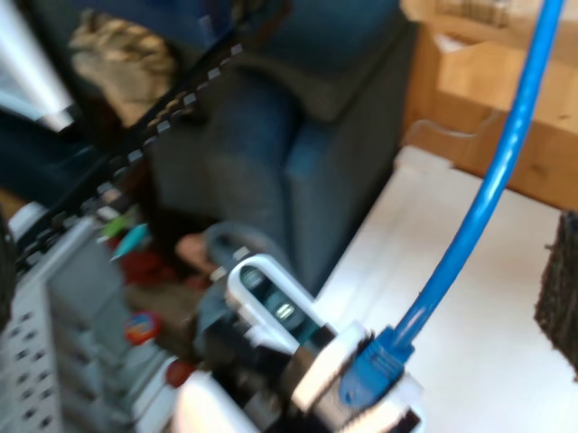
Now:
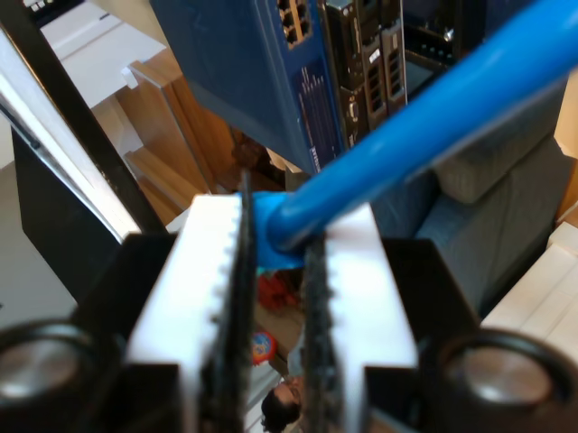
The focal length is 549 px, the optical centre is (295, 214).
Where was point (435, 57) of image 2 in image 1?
out of view
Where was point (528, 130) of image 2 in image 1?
[371, 49]
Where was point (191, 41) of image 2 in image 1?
out of view
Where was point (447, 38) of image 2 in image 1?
out of view
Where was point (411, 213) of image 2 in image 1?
[281, 134]
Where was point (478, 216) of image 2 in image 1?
[339, 133]
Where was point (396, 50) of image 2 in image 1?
out of view
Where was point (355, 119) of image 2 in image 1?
out of view
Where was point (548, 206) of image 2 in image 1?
[393, 128]
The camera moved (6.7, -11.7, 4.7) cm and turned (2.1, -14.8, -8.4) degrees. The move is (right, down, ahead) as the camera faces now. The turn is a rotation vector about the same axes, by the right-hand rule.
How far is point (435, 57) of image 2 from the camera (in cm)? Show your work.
Same point in image 1: out of view, so can't triangulate
Depth by eye ~ 66.2 cm
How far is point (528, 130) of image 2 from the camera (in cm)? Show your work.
Same point in image 1: (371, 49)
Lens distortion: small
Without the rotation = (371, 49) rotated by (-2.1, 14.8, 8.4) degrees = (547, 83)
Disparity in y = 83 - 130 = -47 px
Pixels from centre = 83 - 214 = -131 px
Depth = (focal length * move down - pixels from centre * move ahead) / disparity = (549 * (-11.7) - (-131) * 4.7) / (-47) = (-6423.3 - (-615.7)) / (-47) = -5807.6 / (-47) = 123.6 cm
